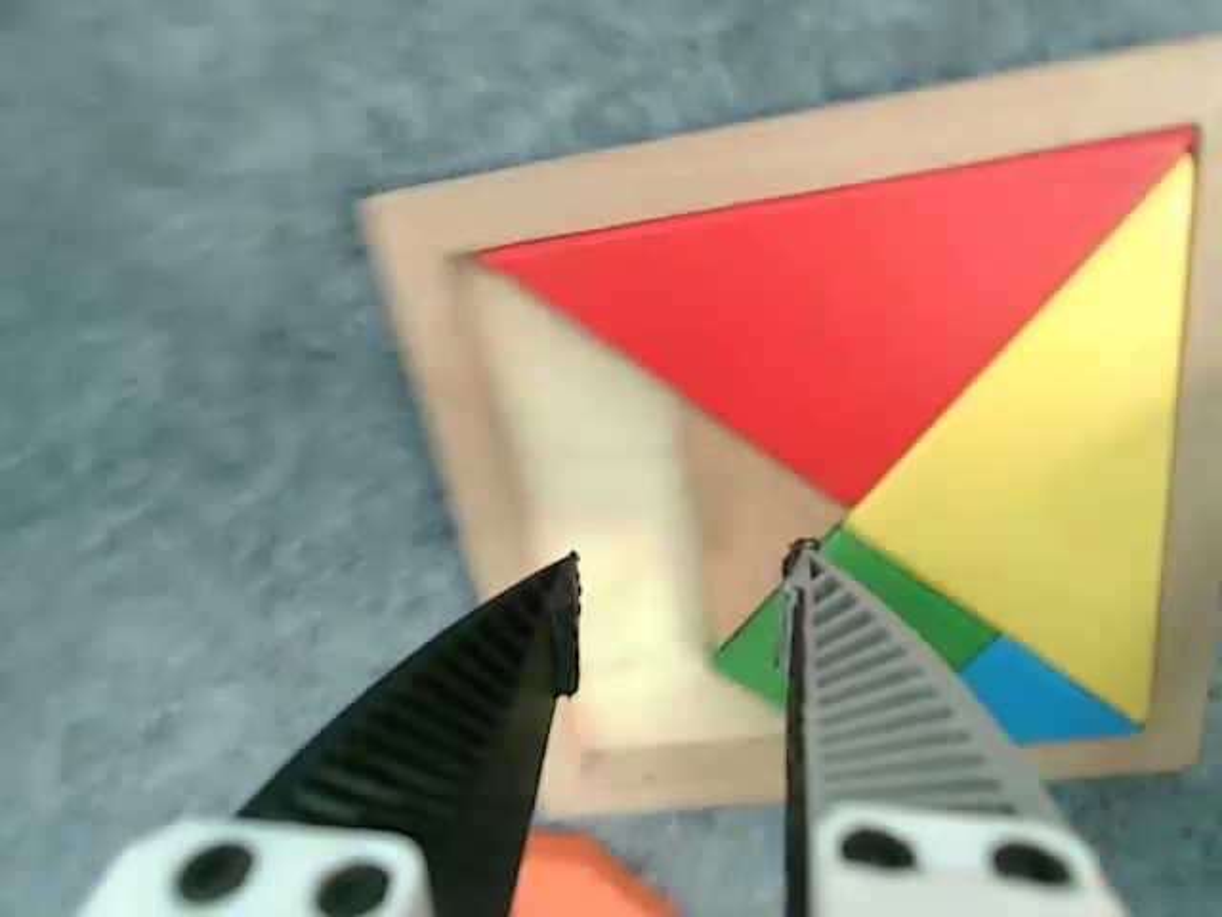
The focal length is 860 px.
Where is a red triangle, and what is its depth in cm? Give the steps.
Position in the image: (821, 319)
Endpoints: (837, 190), (886, 468)
Size in the image = sqrt((886 - 837)^2 + (468 - 190)^2) = 282 px
Physical size ≈ 4.3 cm
Distance = focal length * physical size / size in the image = 860 * 4.3 / 282 = 13.1 cm
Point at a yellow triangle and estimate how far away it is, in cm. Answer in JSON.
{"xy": [1024, 507], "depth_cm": 13.6}
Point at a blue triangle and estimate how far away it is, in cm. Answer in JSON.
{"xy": [1033, 702], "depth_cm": 15.2}
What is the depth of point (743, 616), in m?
0.151
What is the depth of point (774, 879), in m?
0.187
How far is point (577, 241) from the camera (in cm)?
12.2
